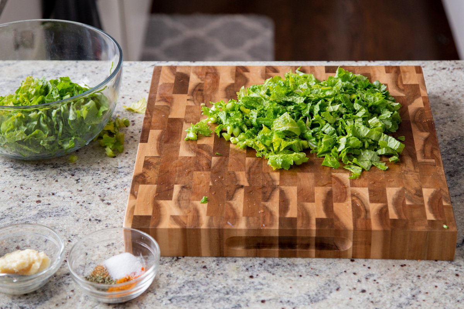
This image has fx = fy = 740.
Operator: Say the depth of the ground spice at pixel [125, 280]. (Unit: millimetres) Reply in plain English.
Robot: Approximately 842 millimetres.
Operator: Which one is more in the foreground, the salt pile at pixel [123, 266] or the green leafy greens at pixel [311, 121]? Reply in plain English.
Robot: The salt pile is the nearer one.
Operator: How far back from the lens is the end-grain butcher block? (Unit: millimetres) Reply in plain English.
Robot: About 922 millimetres.
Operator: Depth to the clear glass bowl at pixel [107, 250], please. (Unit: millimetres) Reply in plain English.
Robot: I'd estimate 894 millimetres.
